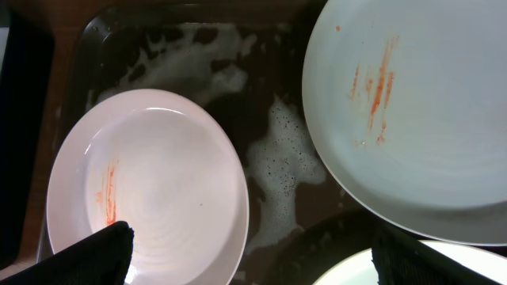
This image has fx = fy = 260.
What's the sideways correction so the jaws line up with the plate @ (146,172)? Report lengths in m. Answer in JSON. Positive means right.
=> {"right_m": -0.092}
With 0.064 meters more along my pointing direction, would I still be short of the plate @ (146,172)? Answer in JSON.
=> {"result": true}
